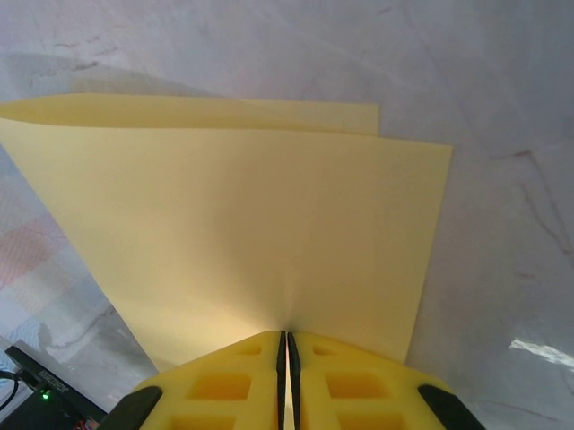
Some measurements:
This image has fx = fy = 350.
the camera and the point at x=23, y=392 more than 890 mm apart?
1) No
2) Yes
1
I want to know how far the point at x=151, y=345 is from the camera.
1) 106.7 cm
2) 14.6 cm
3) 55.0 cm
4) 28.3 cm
2
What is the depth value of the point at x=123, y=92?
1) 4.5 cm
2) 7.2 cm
2
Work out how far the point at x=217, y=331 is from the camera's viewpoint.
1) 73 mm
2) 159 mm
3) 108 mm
3
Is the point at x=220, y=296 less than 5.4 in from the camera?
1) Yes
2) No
1
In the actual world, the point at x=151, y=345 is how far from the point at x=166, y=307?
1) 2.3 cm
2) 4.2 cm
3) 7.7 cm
2
